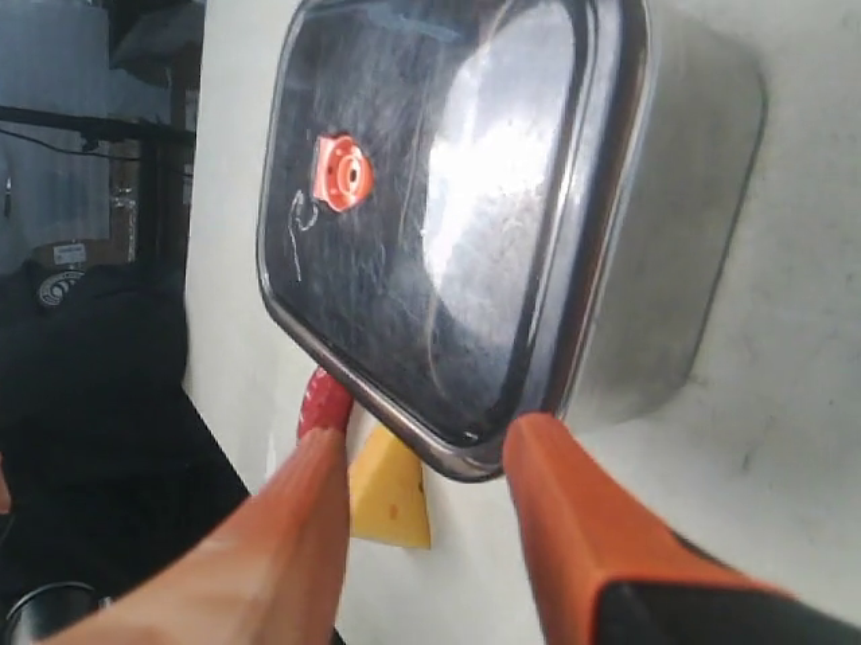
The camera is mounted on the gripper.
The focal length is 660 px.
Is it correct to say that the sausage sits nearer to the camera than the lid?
No

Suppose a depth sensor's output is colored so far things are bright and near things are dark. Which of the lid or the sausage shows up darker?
The lid

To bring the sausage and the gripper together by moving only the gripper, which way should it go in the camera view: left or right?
Left

